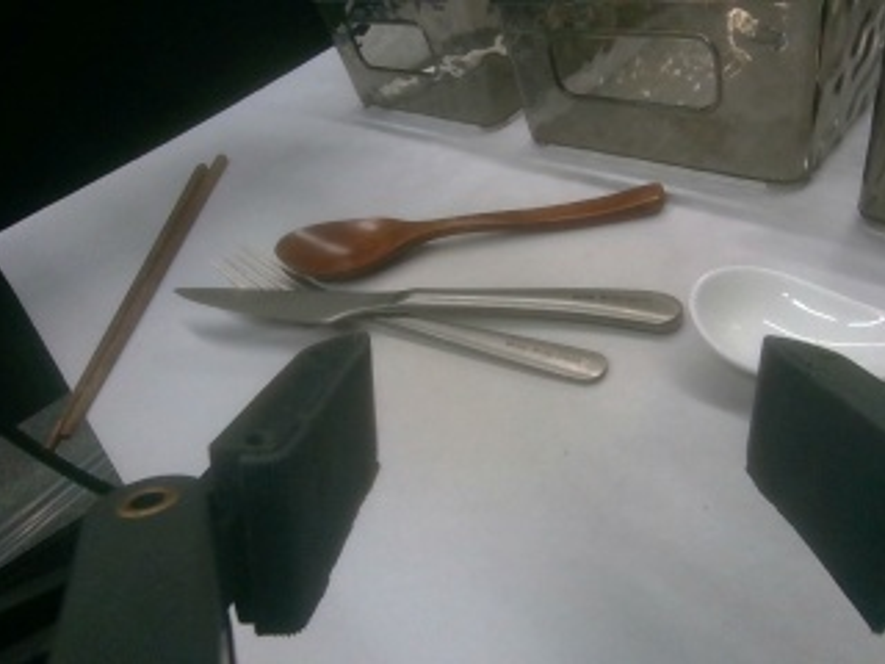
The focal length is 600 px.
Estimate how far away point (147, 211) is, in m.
0.407
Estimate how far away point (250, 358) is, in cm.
26.4
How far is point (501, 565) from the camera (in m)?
0.167
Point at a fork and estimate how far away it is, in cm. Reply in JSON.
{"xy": [250, 269], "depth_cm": 31.6}
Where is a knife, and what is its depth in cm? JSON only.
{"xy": [640, 311], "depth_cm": 21.5}
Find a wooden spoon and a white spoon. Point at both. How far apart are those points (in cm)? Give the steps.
Wooden spoon: pixel (336, 250), depth ≈ 27.5 cm
White spoon: pixel (750, 302), depth ≈ 19.1 cm
Gap across the image ≈ 15.8 cm
Depth gap = 27.5 - 19.1 = 8.4 cm
Total distance = sqrt(gap across the image^2 + depth gap^2) = sqrt(15.8^2 + 8.4^2) = 17.9 cm
